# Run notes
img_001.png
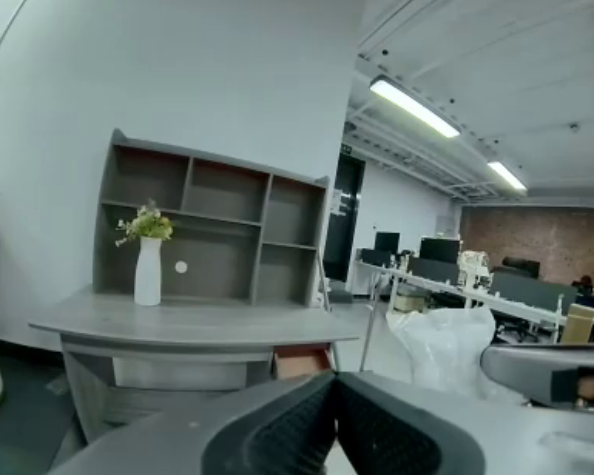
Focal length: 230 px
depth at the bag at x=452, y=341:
5.5 inches
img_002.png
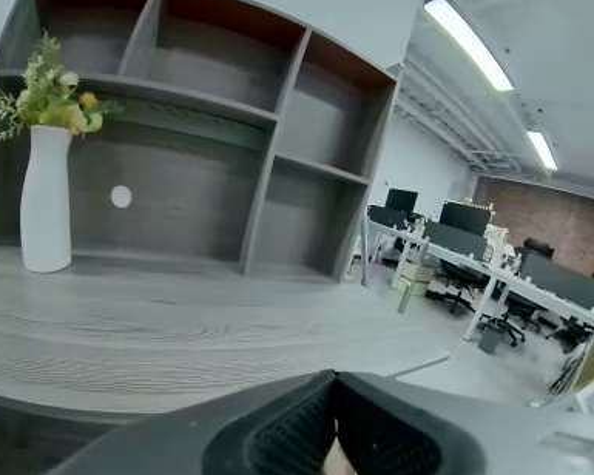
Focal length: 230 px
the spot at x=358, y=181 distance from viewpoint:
21.8 inches
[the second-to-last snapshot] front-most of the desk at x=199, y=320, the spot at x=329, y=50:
The desk at x=199, y=320
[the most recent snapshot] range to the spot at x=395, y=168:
159.5 inches
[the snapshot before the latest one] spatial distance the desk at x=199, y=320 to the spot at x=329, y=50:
59.0 inches
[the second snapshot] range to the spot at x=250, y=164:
22.8 inches
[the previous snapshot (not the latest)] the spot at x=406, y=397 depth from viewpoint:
2.8 inches
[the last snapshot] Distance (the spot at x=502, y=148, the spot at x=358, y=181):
192.3 inches
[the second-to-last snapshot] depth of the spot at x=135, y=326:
23.0 inches
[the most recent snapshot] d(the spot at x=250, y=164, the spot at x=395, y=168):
162.7 inches
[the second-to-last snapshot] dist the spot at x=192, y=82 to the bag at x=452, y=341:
49.7 inches
